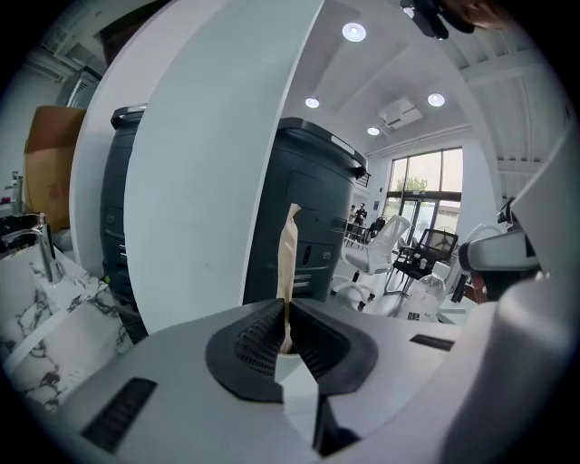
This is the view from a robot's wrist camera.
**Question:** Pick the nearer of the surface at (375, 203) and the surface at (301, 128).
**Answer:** The surface at (301, 128)

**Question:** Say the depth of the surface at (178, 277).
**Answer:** 16.6 centimeters

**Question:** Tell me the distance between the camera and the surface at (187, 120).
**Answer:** 12.4 centimeters

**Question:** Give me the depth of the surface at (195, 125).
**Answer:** 12.9 centimeters

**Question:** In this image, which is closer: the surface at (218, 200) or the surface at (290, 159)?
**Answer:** The surface at (218, 200)

